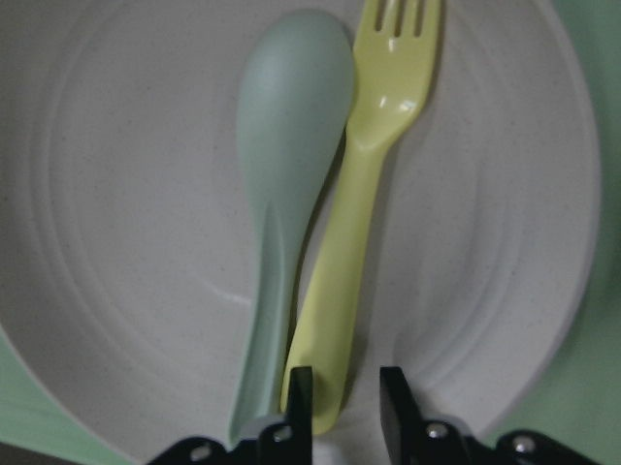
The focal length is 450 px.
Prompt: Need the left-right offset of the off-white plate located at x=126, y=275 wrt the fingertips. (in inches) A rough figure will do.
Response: Close to 3 in left.

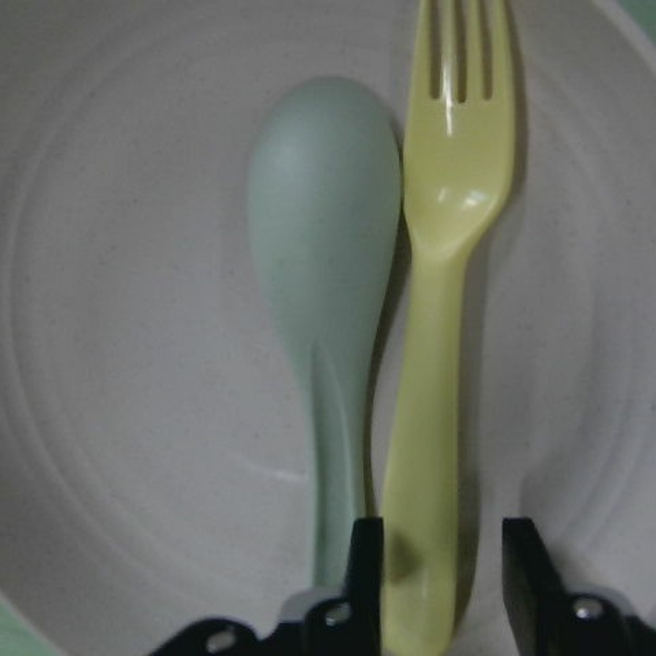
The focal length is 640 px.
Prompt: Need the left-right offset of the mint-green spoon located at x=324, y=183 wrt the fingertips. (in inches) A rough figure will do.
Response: Close to 1 in left.

